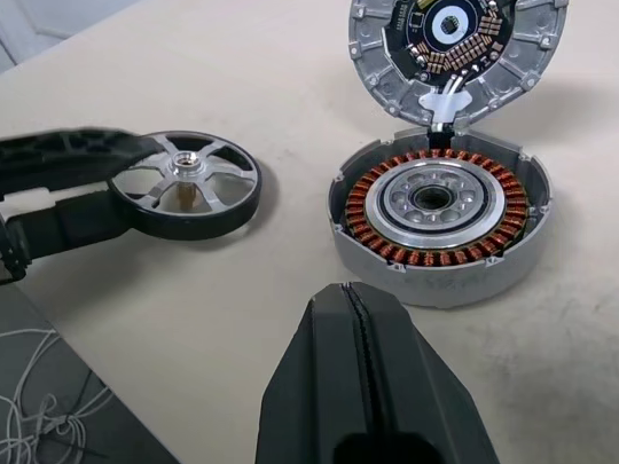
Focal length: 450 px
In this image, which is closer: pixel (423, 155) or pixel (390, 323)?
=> Pixel (390, 323)
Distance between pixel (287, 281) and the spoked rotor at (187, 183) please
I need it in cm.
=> 7.7 cm
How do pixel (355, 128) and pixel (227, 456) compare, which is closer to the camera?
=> Pixel (227, 456)
